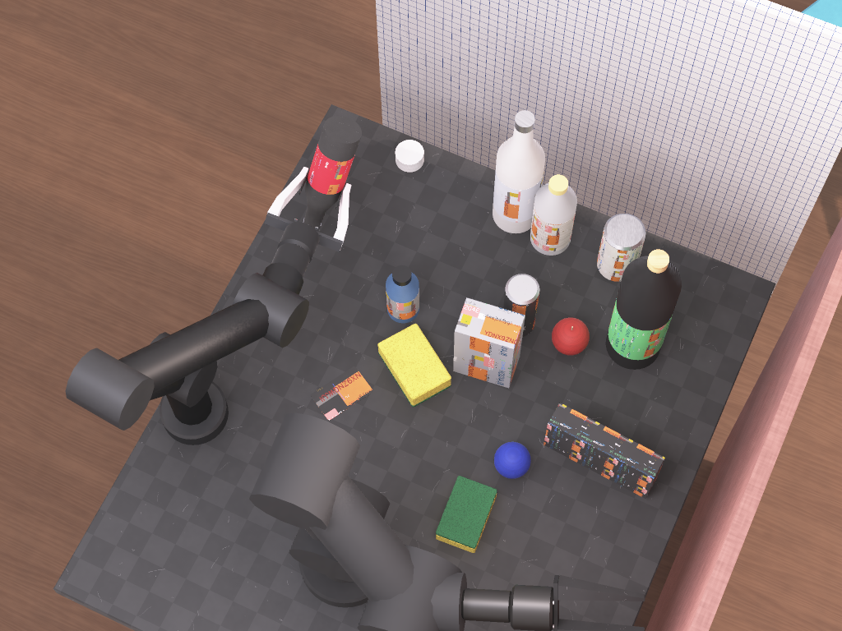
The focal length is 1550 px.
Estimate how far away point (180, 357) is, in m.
2.12
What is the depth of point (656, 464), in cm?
230.1
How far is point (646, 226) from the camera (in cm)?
297.9
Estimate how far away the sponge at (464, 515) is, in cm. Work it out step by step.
True span ≈ 10.5 cm
Edges: (453, 546), (478, 482)
Apparent span = √((478 − 453)² + (546 − 482)²) = 69 px
Distance = focal length × true span ÷ apparent span = 1550 × 10.5 ÷ 69 = 235.9 cm
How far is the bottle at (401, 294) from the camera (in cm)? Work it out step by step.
True span ≈ 5.0 cm
Edges: (386, 294), (418, 294)
Apparent span = 418 − 386 = 32 px
Distance = focal length × true span ÷ apparent span = 1550 × 5.0 ÷ 32 = 242.2 cm
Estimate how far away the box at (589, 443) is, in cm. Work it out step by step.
True span ≈ 17.9 cm
Edges: (548, 422), (655, 478)
Apparent span = √((655 − 548)² + (478 − 422)²) = 121 px
Distance = focal length × true span ÷ apparent span = 1550 × 17.9 ÷ 121 = 229.3 cm
